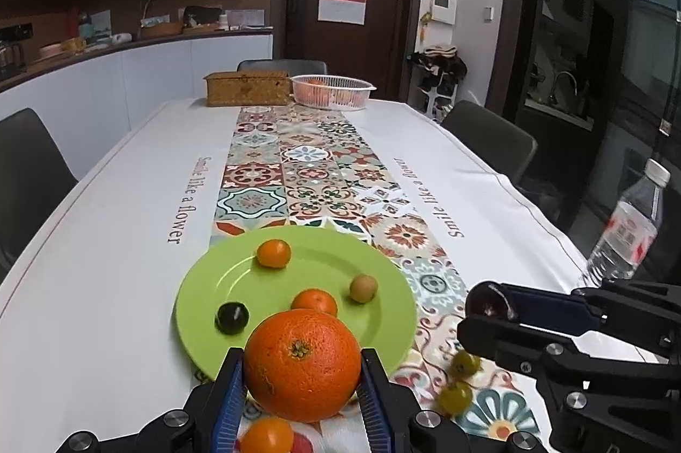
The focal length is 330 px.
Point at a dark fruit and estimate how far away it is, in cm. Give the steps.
Pixel: (231, 318)
Edges: (215, 318), (248, 318)
Size in the image = 248 - 215 = 33 px
Actual size: about 2.8 cm
Depth = focal length * actual size / size in the image = 330 * 2.8 / 33 = 28.0 cm
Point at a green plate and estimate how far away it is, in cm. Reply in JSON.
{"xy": [327, 258], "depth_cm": 36.0}
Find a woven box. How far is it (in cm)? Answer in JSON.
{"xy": [255, 87], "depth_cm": 88.1}
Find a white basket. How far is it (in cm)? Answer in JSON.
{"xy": [333, 92], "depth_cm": 89.0}
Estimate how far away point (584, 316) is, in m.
0.106
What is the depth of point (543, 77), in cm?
183.7
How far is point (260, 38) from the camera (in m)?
1.530
